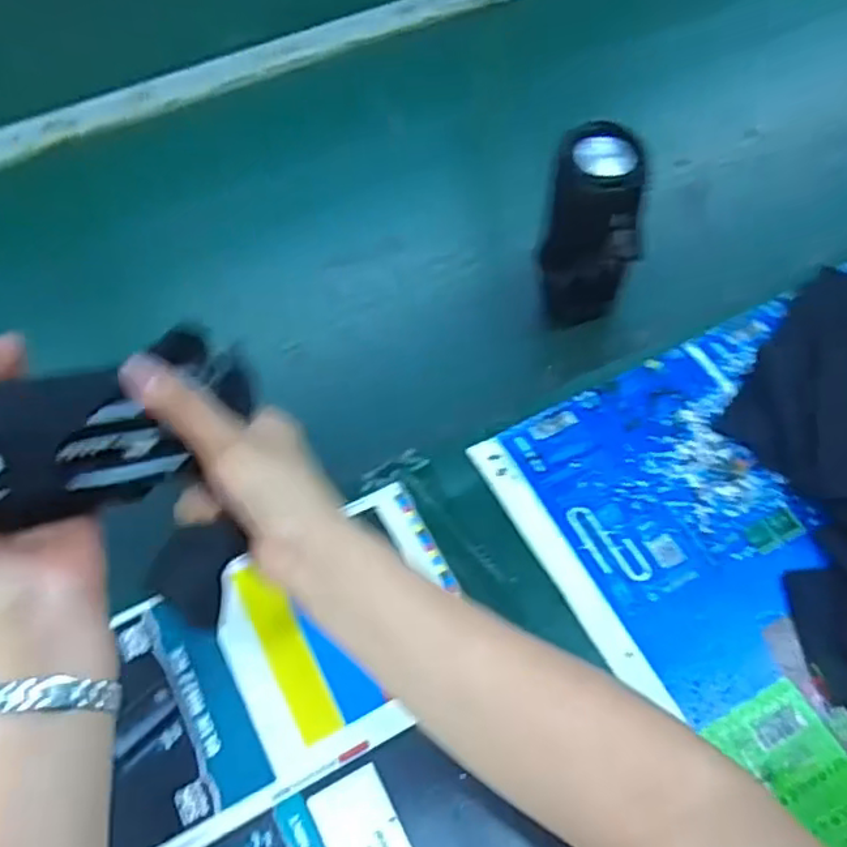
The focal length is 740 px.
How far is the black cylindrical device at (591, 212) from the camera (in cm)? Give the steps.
Endpoints: (608, 120), (573, 328)
Physical span ≈ 15.3 cm
Span in pixels = √((608 − 573)² + (328 − 120)²) = 211 px
Depth = focal length × physical span ÷ span in pixels = 740 × 15.3 ÷ 211 = 53.7 cm
